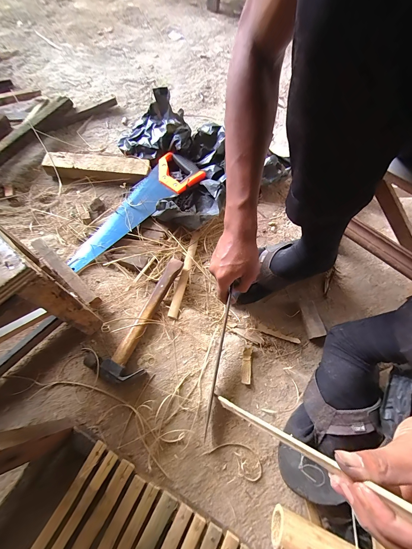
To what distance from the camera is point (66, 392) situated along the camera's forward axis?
377mm

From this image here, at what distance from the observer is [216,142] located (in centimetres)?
61.2

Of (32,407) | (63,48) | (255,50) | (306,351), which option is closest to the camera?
(255,50)

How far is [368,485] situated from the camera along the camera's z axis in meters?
0.158

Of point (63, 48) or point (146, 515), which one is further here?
point (63, 48)

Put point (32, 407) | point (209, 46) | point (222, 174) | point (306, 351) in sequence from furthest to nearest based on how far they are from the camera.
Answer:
point (209, 46) → point (222, 174) → point (306, 351) → point (32, 407)

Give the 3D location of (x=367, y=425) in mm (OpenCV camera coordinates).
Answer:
(227, 212, 333)

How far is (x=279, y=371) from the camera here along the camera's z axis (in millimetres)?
418

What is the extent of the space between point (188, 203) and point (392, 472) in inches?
21.92

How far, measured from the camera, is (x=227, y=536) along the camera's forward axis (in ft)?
0.944

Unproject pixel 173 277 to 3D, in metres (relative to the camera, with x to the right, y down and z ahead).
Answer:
(-0.065, 0.006, 0.469)

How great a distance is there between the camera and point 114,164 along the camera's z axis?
609 millimetres

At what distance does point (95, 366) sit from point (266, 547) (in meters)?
0.337

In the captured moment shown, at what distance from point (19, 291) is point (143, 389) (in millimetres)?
240

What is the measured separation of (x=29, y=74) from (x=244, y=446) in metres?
1.314

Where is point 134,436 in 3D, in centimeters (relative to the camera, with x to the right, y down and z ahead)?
(-10.8, 24.3, 35.6)

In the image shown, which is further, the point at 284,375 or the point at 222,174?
the point at 222,174

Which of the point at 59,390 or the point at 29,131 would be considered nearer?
the point at 59,390

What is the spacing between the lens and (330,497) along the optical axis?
0.302m

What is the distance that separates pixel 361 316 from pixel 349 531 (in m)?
0.350

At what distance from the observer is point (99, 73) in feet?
2.898

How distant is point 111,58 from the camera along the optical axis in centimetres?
94.5

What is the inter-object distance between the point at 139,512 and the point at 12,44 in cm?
151.0
